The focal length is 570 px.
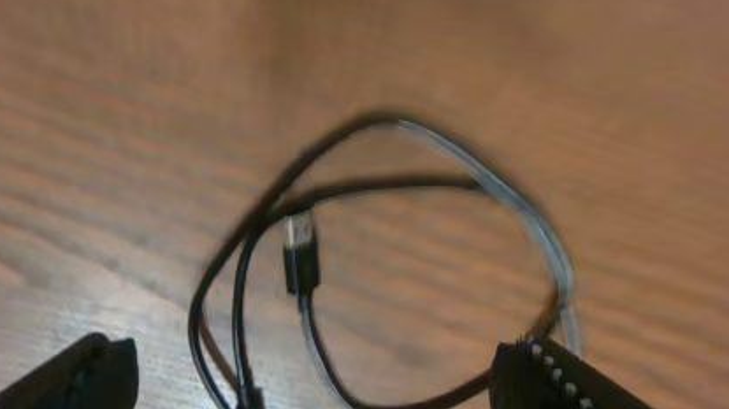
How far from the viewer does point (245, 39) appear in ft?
0.799

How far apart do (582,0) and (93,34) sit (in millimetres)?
225

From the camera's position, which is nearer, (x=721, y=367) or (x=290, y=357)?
(x=290, y=357)

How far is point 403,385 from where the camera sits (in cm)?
27.7

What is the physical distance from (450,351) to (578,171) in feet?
0.350

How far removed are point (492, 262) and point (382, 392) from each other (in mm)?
80

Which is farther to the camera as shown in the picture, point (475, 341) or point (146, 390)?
point (475, 341)

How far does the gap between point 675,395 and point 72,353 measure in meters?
0.312

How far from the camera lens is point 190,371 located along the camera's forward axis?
0.255 meters

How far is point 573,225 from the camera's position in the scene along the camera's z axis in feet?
0.941

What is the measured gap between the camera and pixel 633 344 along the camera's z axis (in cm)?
30.1

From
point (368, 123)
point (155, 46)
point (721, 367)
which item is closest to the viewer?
point (155, 46)

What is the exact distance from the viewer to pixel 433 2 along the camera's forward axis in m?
0.260

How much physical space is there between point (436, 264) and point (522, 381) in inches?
6.88

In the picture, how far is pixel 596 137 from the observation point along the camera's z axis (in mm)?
284

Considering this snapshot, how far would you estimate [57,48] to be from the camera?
0.746 ft

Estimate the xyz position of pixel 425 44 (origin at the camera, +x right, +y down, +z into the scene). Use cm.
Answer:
(2.8, -7.4, 26.1)

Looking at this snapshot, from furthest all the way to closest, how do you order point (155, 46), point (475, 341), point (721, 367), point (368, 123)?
point (721, 367) → point (475, 341) → point (368, 123) → point (155, 46)

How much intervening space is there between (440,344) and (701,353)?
5.53 inches

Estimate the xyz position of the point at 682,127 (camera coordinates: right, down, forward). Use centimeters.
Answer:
(15.7, -3.9, 29.4)

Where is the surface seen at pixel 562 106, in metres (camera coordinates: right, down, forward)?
(0.094, -0.048, 0.279)

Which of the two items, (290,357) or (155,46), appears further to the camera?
(290,357)

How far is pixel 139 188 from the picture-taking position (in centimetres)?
24.1
